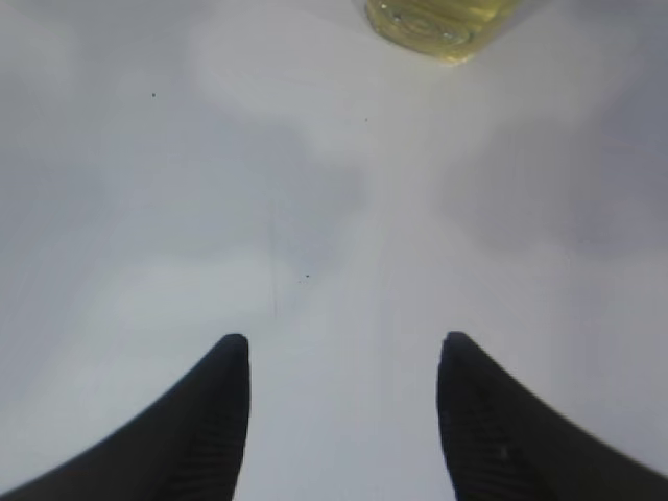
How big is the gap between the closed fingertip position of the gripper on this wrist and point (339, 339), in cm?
13.4

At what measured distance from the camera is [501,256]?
0.25 metres

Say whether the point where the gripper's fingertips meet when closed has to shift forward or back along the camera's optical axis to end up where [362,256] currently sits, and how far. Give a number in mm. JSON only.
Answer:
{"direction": "forward", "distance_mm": 131}

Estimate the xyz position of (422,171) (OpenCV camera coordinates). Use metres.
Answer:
(0.043, -0.030, 0.250)

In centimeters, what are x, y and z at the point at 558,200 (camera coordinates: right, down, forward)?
(10.8, -1.6, 24.8)

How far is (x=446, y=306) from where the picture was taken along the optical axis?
251mm

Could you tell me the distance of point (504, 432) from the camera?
0.262ft

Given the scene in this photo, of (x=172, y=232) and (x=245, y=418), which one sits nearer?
(x=245, y=418)

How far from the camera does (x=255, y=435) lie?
25.6cm

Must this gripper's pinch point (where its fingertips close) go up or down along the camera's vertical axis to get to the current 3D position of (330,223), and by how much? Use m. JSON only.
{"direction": "up", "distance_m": 0.037}

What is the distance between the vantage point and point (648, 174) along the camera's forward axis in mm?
247

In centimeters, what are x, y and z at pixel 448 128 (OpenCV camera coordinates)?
(5.5, -5.1, 24.8)

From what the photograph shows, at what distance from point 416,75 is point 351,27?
39 mm

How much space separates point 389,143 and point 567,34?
0.10m

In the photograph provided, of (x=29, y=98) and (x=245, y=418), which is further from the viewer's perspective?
(x=29, y=98)

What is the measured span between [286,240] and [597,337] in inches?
6.21

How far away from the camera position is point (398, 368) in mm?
253

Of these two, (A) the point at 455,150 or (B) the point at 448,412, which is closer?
(B) the point at 448,412

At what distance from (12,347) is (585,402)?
0.28m

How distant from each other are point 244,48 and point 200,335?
142 mm

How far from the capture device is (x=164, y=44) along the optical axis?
0.25m

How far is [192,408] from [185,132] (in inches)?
7.52

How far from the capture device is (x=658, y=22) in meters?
0.24

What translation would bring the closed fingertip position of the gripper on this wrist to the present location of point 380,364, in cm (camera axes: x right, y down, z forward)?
(2.0, 3.3, 13.3)

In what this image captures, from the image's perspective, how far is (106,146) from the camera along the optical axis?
0.25m
